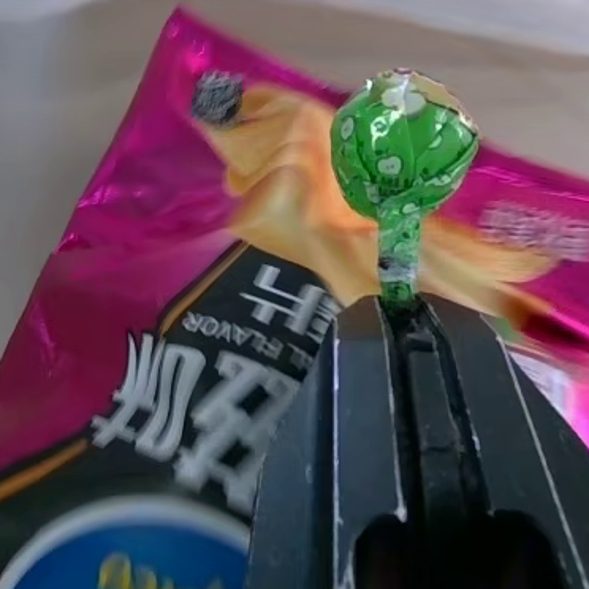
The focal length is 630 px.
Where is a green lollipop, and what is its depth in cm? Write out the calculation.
Location: (404, 148)
Edges: (332, 158), (441, 204)
Size in pixels = sqrt((441 - 332)**2 + (204 - 158)**2) = 118 px
True size ~ 1.8 cm
Depth = focal length * true size / size in pixels = 630 * 1.8 / 118 = 9.6 cm
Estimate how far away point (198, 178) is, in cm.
13.2
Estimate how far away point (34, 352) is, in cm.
10.7
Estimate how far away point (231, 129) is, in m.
0.138
